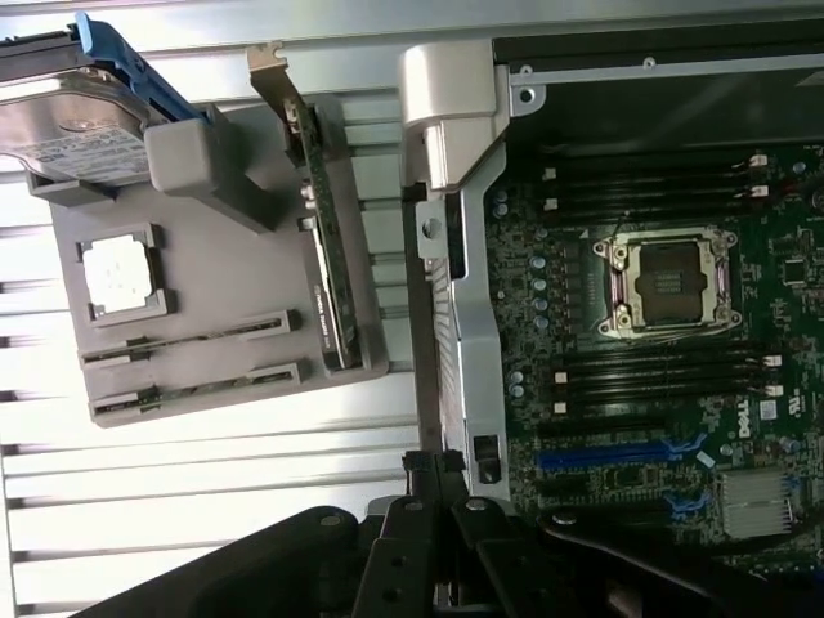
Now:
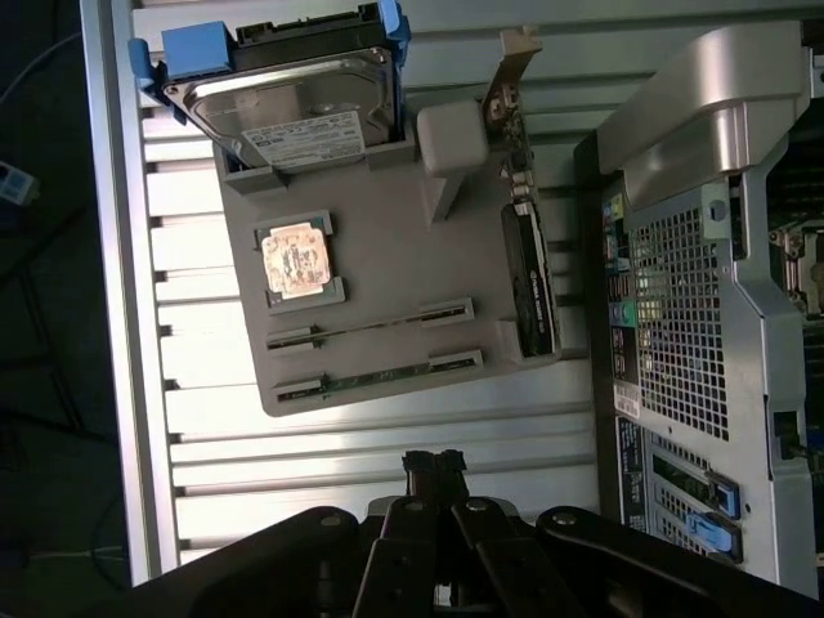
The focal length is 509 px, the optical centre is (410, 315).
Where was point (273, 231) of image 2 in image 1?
[95, 243]
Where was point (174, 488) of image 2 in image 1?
[8, 500]
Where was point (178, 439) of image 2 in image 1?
[15, 450]
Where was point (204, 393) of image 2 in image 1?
[40, 404]
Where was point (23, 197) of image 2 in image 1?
out of view
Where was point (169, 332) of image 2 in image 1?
[7, 344]
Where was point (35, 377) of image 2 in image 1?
out of view
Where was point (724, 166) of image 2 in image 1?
[433, 185]
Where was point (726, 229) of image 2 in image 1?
[441, 248]
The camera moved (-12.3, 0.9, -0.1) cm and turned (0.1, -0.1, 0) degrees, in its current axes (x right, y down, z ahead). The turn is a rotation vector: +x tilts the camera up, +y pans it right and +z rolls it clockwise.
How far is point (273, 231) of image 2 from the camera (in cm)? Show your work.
Match in image 1: (95, 243)
Lens distortion: small
Corrected for the turn = (95, 243) rotated by (-0.1, 0.1, 0) degrees = (96, 244)
Disparity in x = 96 - 273 = -177 px
Pixels from centre = 96 - 410 = -314 px
Depth = (focal length × move right - pixels from centre × move ahead) / disparity = (509 × (-12.3) - (-314) × (-0.1)) / (-177) = (-6260.7 - 31.4) / (-177) = -6292.1 / (-177) = 35.5 cm
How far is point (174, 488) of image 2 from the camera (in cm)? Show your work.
Match in image 1: (8, 500)
Lens distortion: small
Corrected for the turn = (8, 500) rotated by (-0.1, 0.1, 0) degrees = (9, 501)
Disparity in x = 9 - 174 = -165 px
Pixels from centre = 9 - 410 = -401 px
Depth = (focal length × move right - pixels from centre × move ahead) / disparity = (509 × (-12.3) - (-401) × (-0.1)) / (-165) = (-6260.7 - 40.1) / (-165) = -6300.8 / (-165) = 38.2 cm
